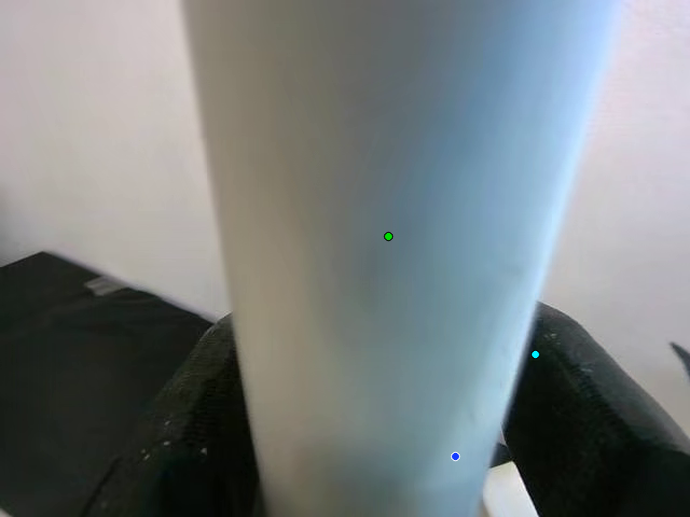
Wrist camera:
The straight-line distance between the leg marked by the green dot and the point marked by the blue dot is 3.3 centimetres.
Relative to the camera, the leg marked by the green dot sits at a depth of 5.6 centimetres.
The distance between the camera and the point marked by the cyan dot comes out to 7.0 centimetres.
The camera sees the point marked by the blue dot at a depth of 6.2 centimetres.
